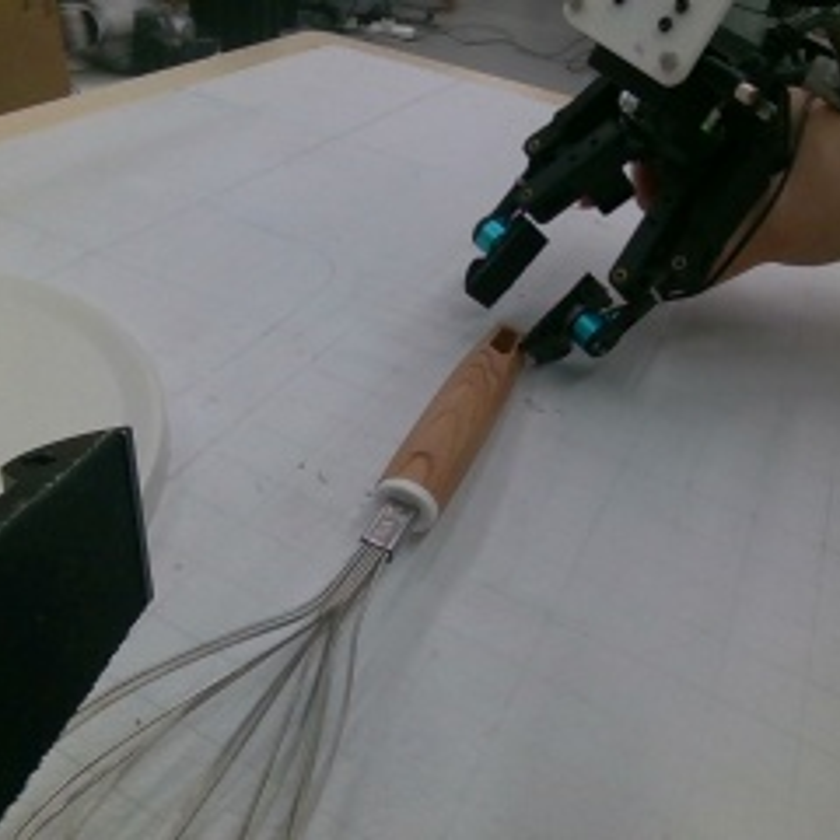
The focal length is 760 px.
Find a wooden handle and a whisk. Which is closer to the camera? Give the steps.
Wooden handle: at (435, 453), depth ≈ 23.9 cm
Whisk: at (250, 796), depth ≈ 17.1 cm
Compare the depths: 17.1 < 23.9
Closer: whisk
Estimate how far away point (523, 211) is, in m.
0.32
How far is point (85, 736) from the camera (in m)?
0.17
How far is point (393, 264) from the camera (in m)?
0.37
